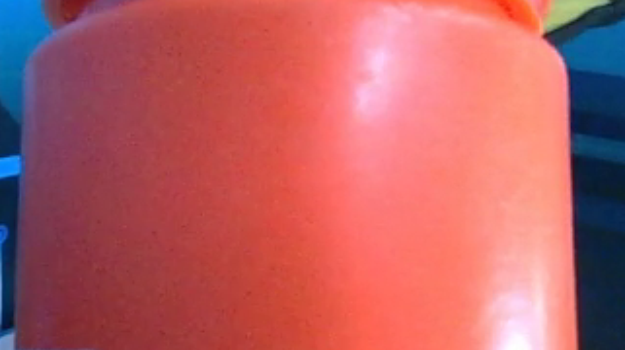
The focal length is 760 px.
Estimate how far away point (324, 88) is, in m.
0.05
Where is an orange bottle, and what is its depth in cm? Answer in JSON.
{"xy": [296, 185], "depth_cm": 5.1}
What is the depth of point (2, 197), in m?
0.69
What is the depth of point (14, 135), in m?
0.68
